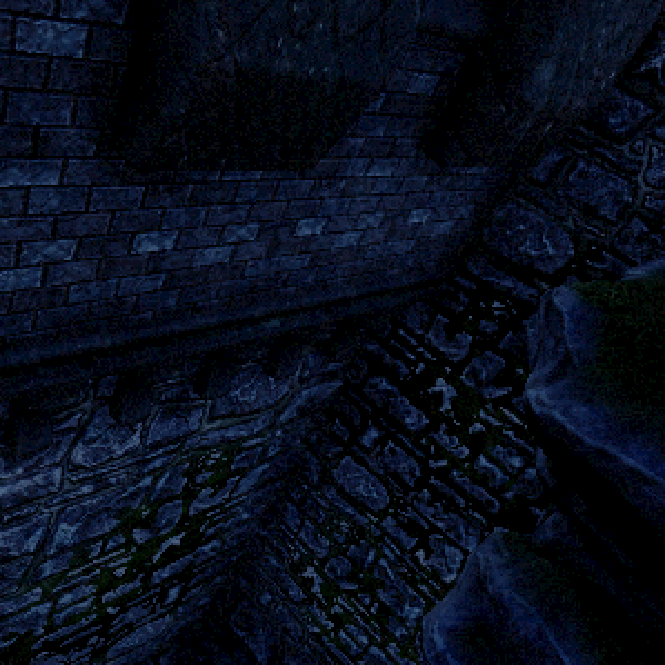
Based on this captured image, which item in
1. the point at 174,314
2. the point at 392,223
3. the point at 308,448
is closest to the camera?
the point at 174,314

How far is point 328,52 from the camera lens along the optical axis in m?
3.75

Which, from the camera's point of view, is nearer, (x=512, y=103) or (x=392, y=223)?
(x=512, y=103)

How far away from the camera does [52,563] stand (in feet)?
22.0

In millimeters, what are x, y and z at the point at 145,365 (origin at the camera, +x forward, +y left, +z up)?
(5161, 1396, -257)

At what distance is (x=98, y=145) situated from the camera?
3657 millimetres

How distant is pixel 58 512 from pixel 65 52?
4.41 meters

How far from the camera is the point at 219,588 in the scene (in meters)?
11.1

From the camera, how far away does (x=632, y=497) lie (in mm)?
4089

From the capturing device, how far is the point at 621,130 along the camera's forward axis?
7.17 meters

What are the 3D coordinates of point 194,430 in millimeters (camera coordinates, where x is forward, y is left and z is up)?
(7211, 1445, -1031)

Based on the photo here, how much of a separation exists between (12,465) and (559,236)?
547 cm

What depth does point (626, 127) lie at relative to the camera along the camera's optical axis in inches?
281

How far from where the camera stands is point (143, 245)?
4310mm

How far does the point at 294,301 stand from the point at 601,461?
8.83ft

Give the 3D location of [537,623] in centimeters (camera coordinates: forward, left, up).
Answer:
(416, -116, -170)

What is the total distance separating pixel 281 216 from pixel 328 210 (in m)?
0.51

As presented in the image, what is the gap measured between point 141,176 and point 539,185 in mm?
4671

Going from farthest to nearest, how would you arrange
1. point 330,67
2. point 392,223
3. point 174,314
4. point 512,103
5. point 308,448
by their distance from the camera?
point 308,448 > point 392,223 > point 512,103 > point 174,314 > point 330,67

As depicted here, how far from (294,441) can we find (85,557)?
128 inches

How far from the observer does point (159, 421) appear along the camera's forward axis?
21.6 feet

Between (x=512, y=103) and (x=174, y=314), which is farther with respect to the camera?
(x=512, y=103)
